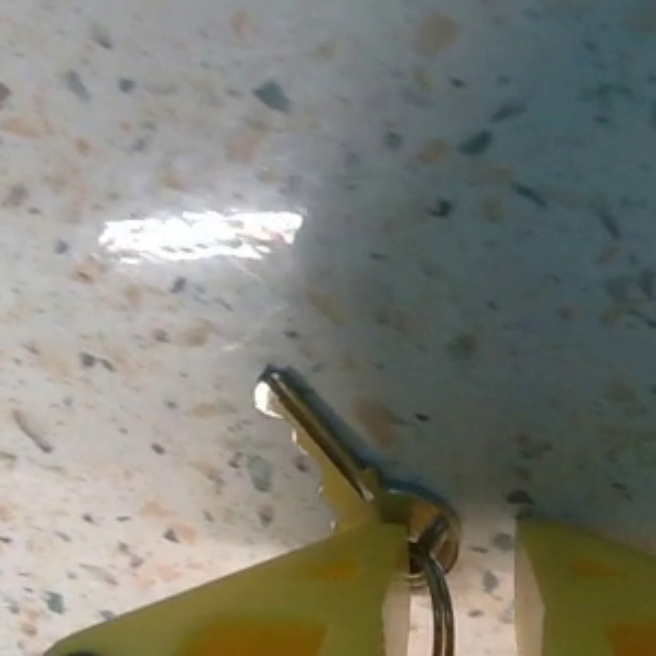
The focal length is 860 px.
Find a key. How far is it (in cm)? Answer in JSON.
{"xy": [360, 493], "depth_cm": 9.0}
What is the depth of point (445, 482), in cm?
8.9
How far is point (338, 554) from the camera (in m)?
0.081
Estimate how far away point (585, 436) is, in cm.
8.4
